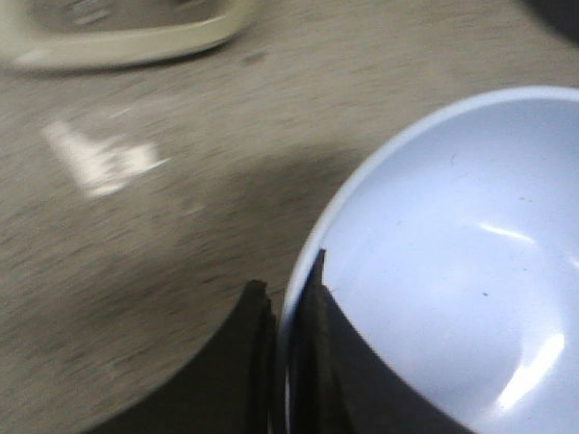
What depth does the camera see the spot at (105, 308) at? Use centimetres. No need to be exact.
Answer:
24
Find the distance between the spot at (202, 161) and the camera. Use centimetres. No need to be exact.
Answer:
27
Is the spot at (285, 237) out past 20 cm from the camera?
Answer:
Yes.
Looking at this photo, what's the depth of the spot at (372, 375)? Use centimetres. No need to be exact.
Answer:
8
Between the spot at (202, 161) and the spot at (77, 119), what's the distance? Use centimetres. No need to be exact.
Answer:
7
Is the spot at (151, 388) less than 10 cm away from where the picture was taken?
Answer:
No.
